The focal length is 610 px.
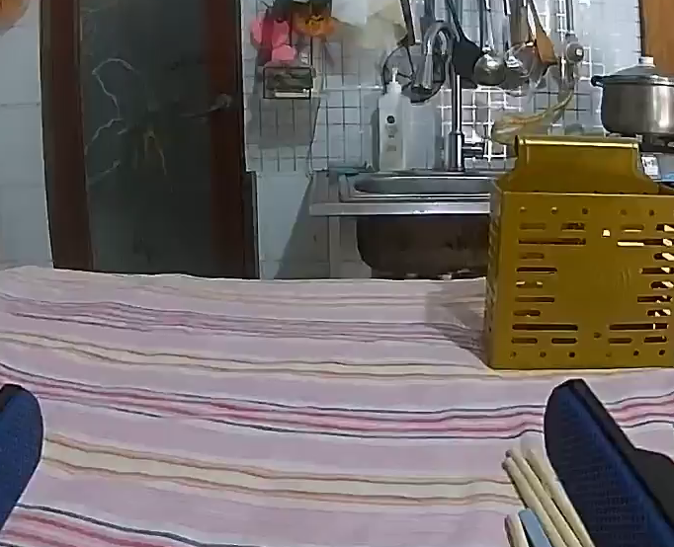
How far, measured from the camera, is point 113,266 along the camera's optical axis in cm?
180.8

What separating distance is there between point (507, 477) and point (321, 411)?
0.406 feet

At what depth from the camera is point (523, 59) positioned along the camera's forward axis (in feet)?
5.138

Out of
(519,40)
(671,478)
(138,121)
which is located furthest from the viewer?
(138,121)

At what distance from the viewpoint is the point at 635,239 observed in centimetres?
39.6

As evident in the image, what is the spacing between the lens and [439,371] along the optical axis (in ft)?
1.384

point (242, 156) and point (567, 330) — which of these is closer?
point (567, 330)

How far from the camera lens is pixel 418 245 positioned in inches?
49.99

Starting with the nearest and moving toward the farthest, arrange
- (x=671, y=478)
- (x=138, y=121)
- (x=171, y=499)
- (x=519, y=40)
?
(x=671, y=478) < (x=171, y=499) < (x=519, y=40) < (x=138, y=121)

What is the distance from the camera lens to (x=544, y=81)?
5.324 ft

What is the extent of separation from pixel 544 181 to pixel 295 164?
128.9 centimetres

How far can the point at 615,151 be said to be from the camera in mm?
453

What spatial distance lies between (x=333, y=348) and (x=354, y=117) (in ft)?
4.271

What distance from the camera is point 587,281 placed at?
0.409m

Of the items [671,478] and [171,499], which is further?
[171,499]

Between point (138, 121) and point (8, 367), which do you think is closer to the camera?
point (8, 367)

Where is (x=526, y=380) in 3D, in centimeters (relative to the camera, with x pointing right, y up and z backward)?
(13.0, -7.4, -40.1)

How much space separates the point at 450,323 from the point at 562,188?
0.146 metres

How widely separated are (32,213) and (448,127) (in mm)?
1284

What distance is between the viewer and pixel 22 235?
1.753 meters

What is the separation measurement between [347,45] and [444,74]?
0.278 metres

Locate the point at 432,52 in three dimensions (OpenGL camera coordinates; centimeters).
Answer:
(25.6, 57.0, -150.9)

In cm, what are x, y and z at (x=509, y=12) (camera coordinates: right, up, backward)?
(49.4, 71.7, -154.8)
